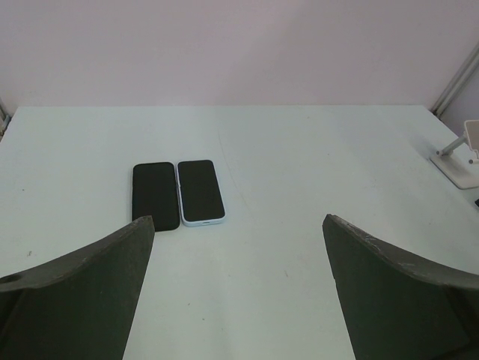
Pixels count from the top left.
Q1. The black phone at (155, 194) — depth? Use a full sentence.
A1. From where the picture was taken, the black phone at (155, 194) is about 51.0 centimetres away.

Q2. In the left-right direction, how far is the black phone at (155, 194) from the fingers? Use a full sentence.
A2. To line the gripper up with the black phone at (155, 194), it needs to move 14.9 centimetres left.

